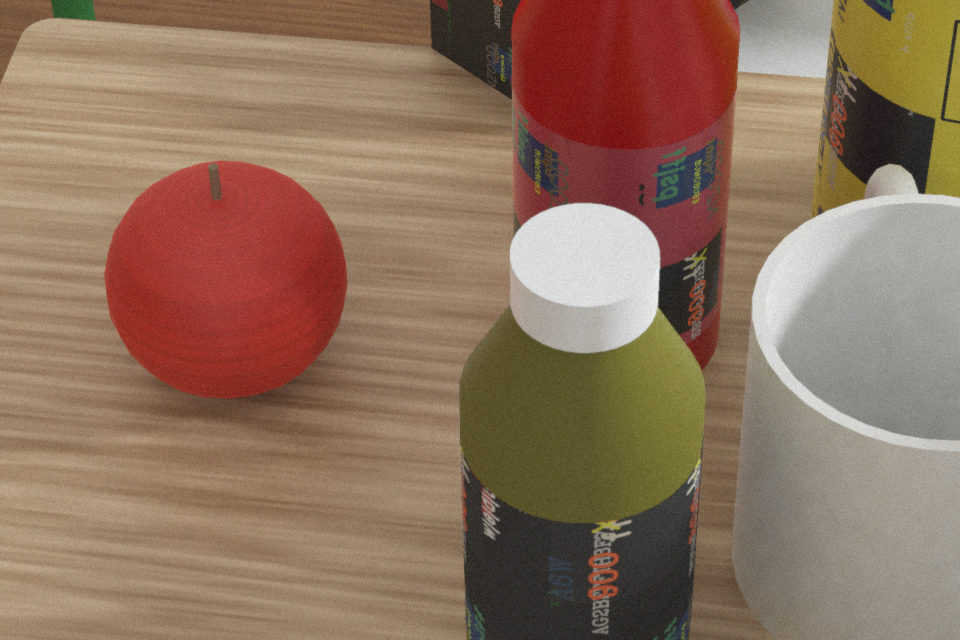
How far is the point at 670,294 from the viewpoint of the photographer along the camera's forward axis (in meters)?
0.64

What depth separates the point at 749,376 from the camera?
1.891 feet

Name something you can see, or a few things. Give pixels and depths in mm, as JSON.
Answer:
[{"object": "bottle", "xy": [581, 443], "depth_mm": 521}]

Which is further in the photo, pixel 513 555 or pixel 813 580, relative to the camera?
pixel 813 580

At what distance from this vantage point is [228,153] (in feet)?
2.40

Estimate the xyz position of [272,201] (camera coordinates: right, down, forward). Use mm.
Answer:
(-51, -29, 637)

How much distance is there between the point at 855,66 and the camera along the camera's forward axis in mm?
637

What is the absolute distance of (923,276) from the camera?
608 mm

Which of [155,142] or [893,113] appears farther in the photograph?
[155,142]

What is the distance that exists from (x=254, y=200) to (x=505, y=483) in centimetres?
13.6

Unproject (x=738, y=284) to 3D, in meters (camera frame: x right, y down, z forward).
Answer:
(0.070, -0.010, 0.692)

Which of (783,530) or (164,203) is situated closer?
(783,530)

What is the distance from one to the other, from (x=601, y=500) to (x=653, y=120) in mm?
109

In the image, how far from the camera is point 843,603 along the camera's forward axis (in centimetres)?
58.1

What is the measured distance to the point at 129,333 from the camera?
64.1cm

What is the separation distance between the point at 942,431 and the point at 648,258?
0.16m

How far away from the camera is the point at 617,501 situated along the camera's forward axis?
1.735ft

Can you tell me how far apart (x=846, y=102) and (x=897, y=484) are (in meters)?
0.14
